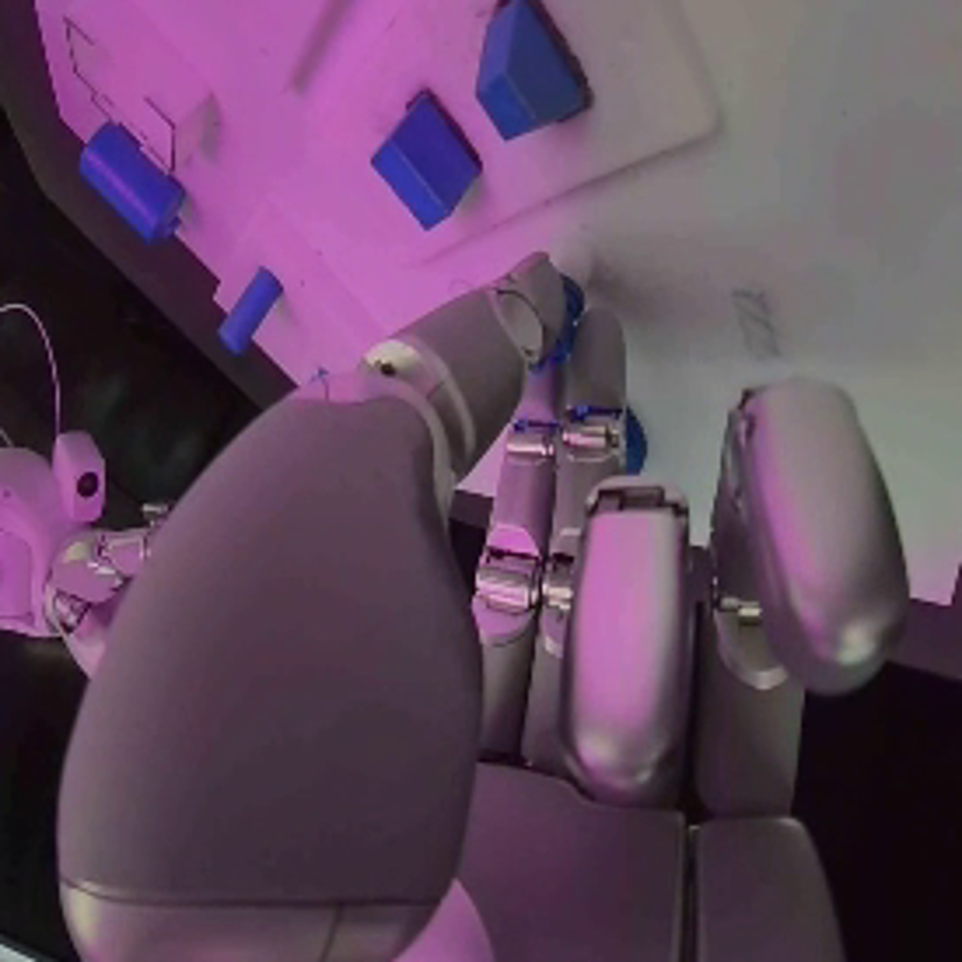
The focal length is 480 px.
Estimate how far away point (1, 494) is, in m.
0.262
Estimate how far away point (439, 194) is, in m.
0.108
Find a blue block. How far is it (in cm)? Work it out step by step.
Position in the image: (425, 159)
Endpoints: (398, 125), (461, 201)
Span in pixels = sqrt((461 - 398)**2 + (201 - 125)**2) = 99 px
Real span ~ 2.1 cm
Distance from the camera = focal length * real span / span in pixels = 480 * 2.1 / 99 = 10.2 cm
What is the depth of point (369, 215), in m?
0.166
